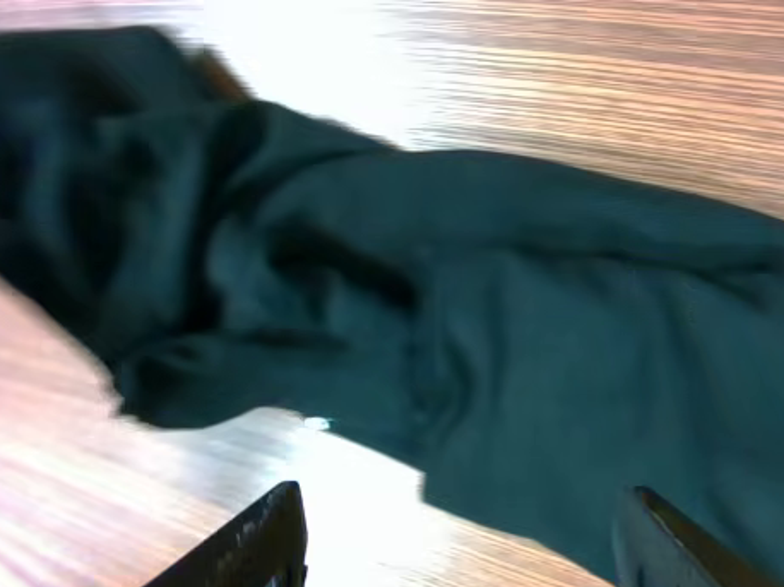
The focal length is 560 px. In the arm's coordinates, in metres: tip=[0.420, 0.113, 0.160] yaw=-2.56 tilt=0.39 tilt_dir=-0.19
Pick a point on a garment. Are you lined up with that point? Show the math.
Garment: pixel (567, 331)
Spot straight below the gripper: (573, 334)
Gap right in the picture ≈ -0.003 m
Gap up in the picture ≈ 0.002 m
Picture right, in the arm's axes = (cos(yaw), sin(yaw)) = (cos(-2.56), sin(-2.56)) = (-0.836, -0.549)
Picture up, in the arm's axes = (-sin(yaw), cos(yaw)) = (0.549, -0.836)
Move = gap right × picture right + gap up × picture up = -0.003 × (-0.836, -0.549) + 0.002 × (0.549, -0.836) = (0.004, 0.000) m
Goal = tip + move = (0.420, 0.113) + (0.004, 0.000) = (0.424, 0.113) m
Length of the move = √(0.004² + 0.000²) = 0.004 m
Lined up (within 0.02 m)? 0.004 < 0.02, so yes
